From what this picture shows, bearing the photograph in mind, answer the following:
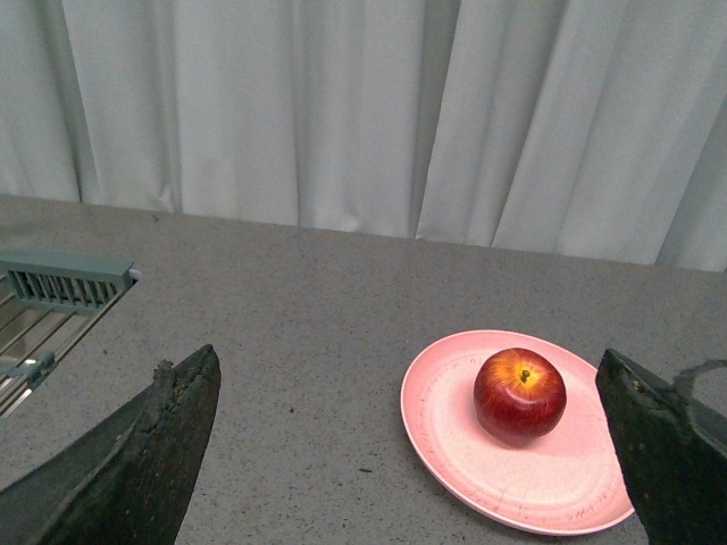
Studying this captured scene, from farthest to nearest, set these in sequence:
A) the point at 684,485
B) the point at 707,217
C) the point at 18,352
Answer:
the point at 707,217 > the point at 18,352 > the point at 684,485

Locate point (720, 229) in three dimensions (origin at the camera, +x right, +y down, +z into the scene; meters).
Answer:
(0.568, -0.079, 0.713)

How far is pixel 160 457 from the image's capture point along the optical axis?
0.075 meters

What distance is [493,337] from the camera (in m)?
0.517

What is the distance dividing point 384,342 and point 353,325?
0.047m

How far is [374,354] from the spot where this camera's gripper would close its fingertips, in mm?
423

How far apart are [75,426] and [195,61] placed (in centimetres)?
51.1

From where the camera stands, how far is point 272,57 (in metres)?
0.639

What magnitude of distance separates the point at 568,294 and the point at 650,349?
127mm

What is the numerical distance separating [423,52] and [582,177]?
0.301 m

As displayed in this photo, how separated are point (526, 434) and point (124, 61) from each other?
0.735 meters

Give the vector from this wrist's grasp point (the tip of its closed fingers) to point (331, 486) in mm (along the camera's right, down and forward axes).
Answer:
(-37, 156, 279)

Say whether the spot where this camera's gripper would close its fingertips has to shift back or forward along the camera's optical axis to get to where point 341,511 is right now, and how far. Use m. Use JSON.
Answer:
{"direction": "forward", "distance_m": 0.260}

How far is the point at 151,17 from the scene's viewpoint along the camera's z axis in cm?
64.9

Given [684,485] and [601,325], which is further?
[601,325]

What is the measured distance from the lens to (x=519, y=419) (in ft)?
1.255

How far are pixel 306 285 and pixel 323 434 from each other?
0.251 meters

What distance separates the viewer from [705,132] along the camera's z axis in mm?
625

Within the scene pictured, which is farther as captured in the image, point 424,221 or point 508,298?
point 424,221

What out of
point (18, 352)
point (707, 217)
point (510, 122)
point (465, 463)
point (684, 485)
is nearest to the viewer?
point (684, 485)

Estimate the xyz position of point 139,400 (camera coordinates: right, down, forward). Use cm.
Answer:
(-3.9, 2.1, 7.8)

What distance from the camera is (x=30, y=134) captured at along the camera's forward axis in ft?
2.455

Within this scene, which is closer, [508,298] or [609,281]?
[508,298]

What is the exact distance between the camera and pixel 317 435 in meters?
0.422

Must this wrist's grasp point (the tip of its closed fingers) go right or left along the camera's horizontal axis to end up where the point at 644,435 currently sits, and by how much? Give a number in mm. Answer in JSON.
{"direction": "right", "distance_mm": 42}

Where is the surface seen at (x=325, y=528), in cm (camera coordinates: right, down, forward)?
(-2.9, 19.4, 35.0)

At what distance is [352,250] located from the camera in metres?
0.720
